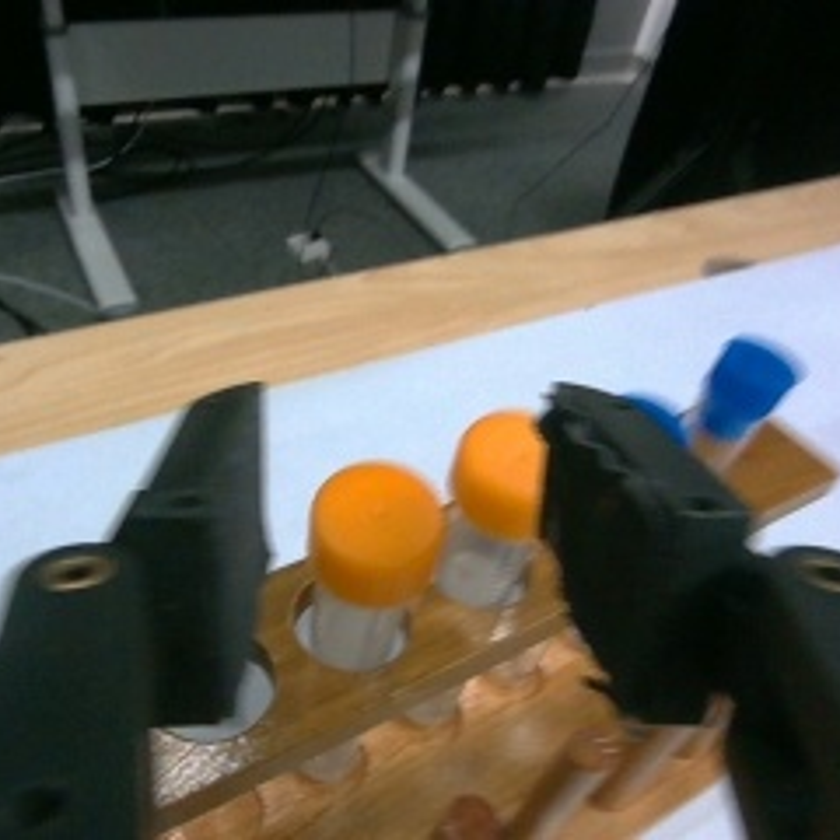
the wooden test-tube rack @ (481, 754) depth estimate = 20.3 cm.
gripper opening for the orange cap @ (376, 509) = 2.0 cm.
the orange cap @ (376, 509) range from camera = 11.8 cm.
